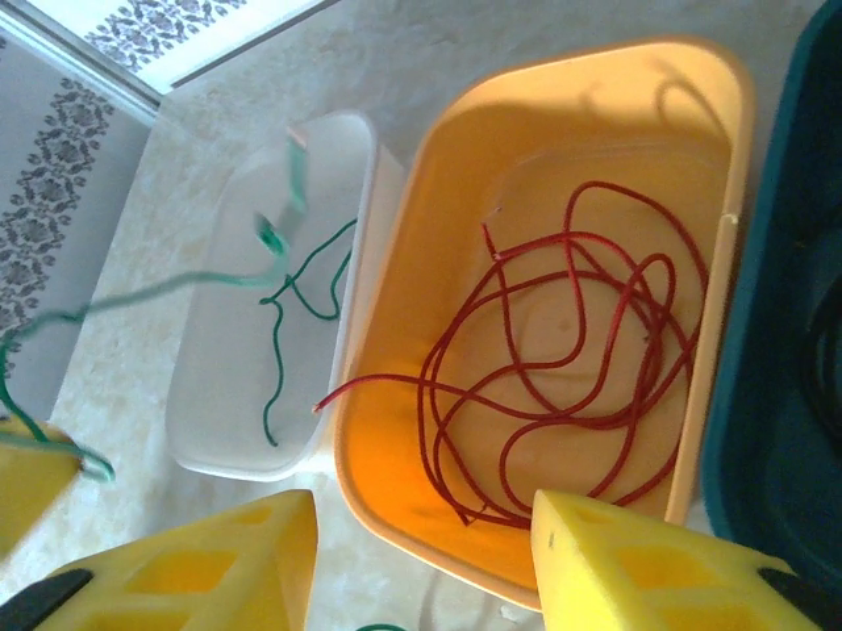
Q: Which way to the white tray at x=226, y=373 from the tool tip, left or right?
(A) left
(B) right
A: A
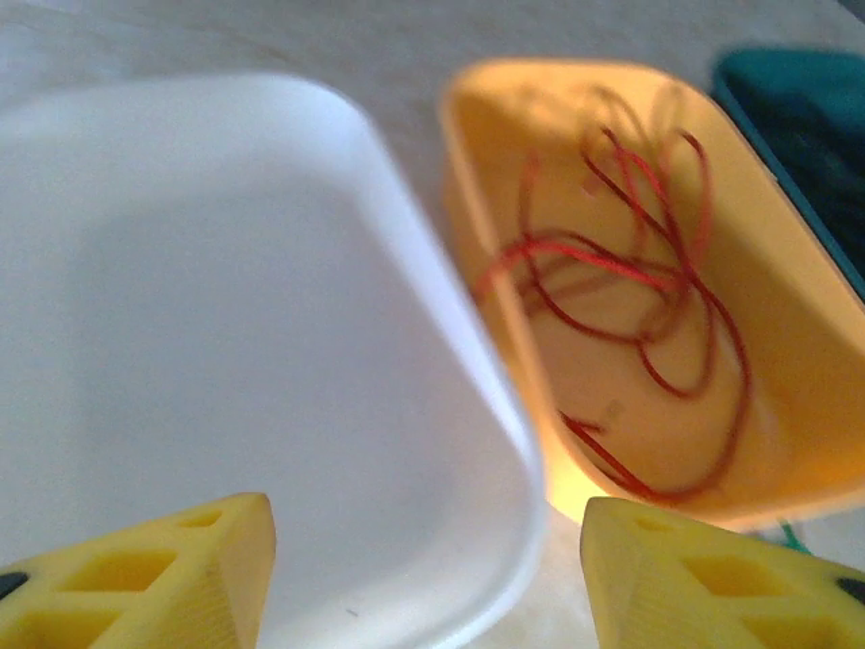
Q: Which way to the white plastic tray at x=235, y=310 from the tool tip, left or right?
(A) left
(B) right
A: A
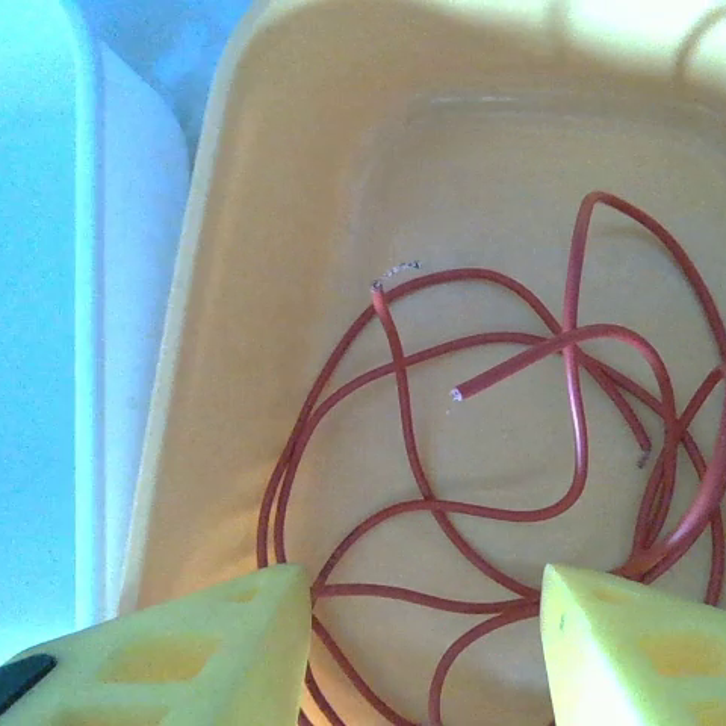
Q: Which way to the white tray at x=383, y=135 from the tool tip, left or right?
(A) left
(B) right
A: A
